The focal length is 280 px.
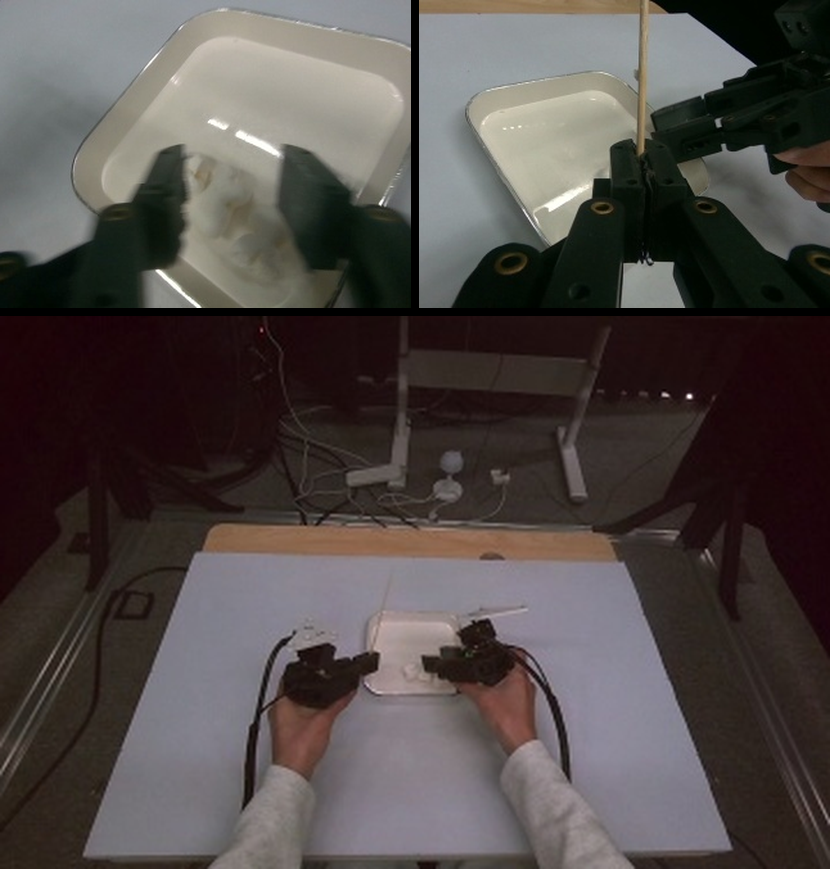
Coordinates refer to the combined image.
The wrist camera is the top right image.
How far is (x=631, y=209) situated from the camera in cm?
7.8

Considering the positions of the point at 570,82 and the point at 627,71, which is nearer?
the point at 570,82

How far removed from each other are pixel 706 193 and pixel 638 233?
0.177 metres

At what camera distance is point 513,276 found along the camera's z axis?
53 millimetres

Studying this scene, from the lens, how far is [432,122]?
189 mm

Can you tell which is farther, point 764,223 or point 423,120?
point 764,223

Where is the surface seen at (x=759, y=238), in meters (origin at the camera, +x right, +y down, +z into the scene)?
(0.110, 0.069, 0.232)

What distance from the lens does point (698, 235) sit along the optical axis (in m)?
0.063

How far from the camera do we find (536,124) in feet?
0.722

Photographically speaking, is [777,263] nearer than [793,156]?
Yes

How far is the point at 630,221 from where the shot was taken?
3.09 inches

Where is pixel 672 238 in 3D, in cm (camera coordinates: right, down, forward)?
(1.4, 2.4, 8.0)

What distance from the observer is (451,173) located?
6.70 inches

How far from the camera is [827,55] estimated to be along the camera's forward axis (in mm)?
168

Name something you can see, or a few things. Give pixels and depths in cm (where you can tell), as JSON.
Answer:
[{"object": "thin wooden skewer", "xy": [644, 77]}, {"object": "white tray", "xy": [476, 121], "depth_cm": 19.4}]

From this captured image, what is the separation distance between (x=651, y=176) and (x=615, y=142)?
0.158 m

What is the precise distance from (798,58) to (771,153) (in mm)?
91

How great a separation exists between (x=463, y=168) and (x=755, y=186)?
0.250m
